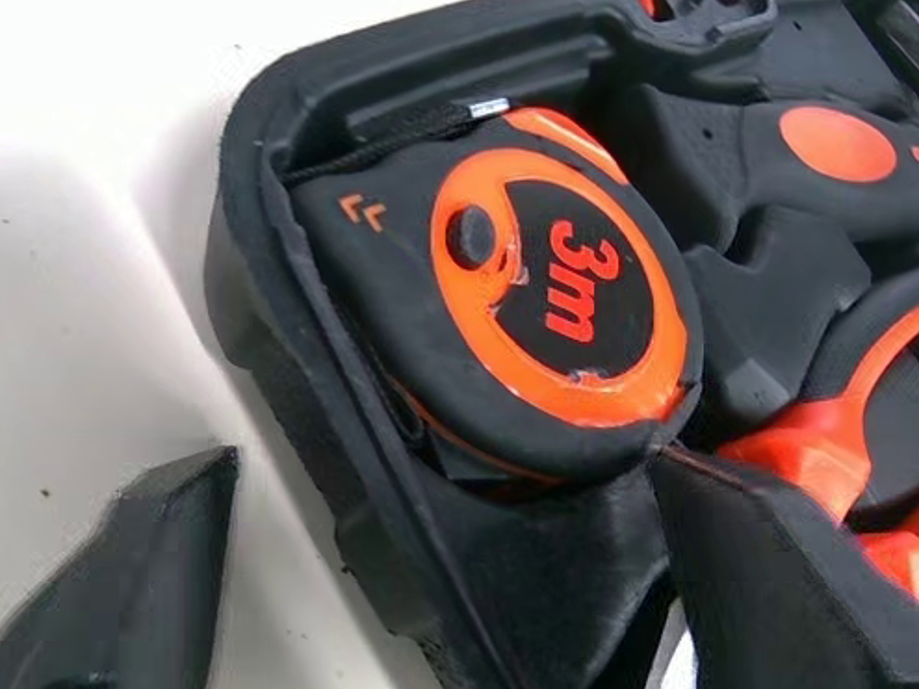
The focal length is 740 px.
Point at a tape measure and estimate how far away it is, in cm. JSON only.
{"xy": [511, 283], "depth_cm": 10.4}
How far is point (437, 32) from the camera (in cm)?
10.9
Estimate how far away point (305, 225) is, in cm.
9.5
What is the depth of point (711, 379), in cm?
12.0
